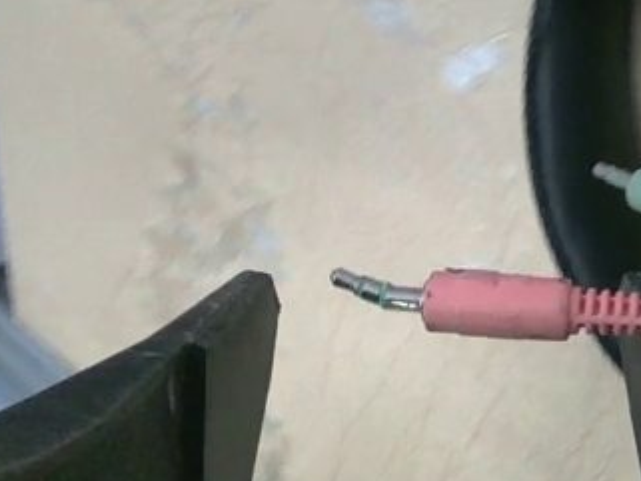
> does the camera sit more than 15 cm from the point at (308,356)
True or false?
true
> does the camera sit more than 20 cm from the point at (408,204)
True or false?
true
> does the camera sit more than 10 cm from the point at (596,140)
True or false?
true
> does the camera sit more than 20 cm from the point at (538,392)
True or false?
true
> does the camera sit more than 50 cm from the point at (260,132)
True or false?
false
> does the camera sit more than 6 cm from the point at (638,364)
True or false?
true
